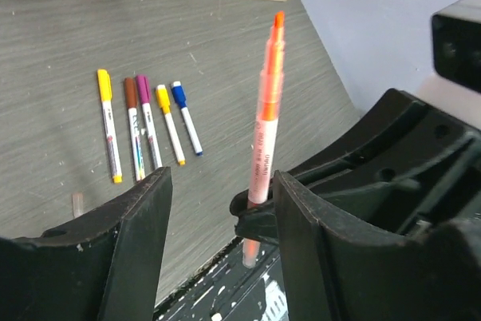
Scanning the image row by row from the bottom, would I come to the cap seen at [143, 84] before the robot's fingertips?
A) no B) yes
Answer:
A) no
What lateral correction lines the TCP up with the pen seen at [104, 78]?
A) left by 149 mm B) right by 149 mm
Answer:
A) left by 149 mm
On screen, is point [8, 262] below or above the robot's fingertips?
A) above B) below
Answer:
B) below
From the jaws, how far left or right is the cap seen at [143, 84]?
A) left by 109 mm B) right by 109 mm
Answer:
A) left by 109 mm
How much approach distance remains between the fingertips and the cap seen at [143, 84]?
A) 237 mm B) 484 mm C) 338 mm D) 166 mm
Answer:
A) 237 mm
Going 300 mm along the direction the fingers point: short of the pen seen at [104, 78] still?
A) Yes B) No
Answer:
B) No
